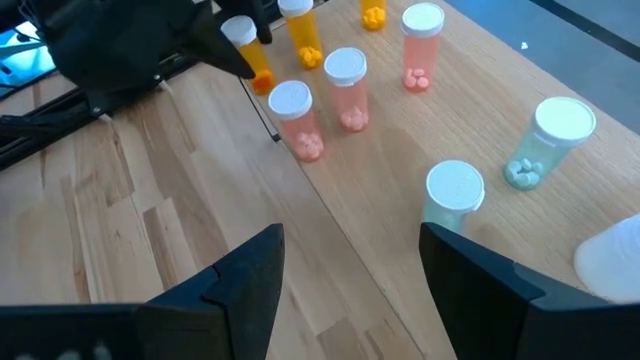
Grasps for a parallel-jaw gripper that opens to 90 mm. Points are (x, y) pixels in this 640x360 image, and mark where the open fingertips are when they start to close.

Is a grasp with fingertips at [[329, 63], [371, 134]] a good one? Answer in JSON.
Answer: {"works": true}

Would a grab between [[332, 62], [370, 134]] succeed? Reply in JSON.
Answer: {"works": true}

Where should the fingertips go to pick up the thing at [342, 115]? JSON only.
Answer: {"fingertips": [[316, 102], [384, 88]]}

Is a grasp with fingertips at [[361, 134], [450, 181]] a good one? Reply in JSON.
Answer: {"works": false, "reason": "finger_hits_object"}

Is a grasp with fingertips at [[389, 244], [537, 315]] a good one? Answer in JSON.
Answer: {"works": false, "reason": "misses"}

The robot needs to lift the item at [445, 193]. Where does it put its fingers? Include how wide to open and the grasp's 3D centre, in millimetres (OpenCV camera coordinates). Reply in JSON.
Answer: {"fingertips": [[403, 191], [492, 225]], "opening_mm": 50, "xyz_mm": [66, 15, 180]}

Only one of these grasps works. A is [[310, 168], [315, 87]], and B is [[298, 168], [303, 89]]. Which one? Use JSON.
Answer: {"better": "B", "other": "blocked"}

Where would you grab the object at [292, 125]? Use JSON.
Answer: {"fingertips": [[274, 141], [324, 109]]}

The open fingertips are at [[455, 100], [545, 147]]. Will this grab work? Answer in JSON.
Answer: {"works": false, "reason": "finger_hits_object"}

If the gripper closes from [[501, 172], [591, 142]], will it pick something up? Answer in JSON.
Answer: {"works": true}

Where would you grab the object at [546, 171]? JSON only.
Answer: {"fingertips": [[501, 128], [585, 173]]}

